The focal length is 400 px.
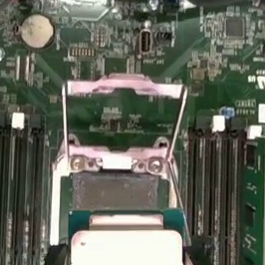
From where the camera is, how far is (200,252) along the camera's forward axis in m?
0.15

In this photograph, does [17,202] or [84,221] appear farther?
[17,202]

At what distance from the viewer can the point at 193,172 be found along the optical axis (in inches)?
9.70

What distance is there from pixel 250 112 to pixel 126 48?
8.7 cm

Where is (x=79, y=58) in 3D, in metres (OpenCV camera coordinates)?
(-0.033, -0.046, 0.239)

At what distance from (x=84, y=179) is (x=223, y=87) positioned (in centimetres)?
10.3

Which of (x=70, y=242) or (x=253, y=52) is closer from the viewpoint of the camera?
(x=70, y=242)

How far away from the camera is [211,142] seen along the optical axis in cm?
24.5

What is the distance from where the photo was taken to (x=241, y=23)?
0.818ft

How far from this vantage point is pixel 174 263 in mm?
154

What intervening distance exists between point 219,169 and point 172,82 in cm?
6.0

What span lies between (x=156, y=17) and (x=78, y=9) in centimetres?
4.9

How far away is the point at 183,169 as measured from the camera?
0.808ft

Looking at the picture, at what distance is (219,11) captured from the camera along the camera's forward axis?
0.25 metres

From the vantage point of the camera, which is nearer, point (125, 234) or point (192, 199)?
point (125, 234)

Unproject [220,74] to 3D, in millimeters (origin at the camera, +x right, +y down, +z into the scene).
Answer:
(55, -37, 249)

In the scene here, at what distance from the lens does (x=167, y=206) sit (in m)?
0.25

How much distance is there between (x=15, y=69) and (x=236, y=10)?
5.65 inches

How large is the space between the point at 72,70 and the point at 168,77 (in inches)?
2.36

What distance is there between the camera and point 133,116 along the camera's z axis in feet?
0.80

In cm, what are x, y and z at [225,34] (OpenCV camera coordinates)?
(5.9, -6.2, 24.9)
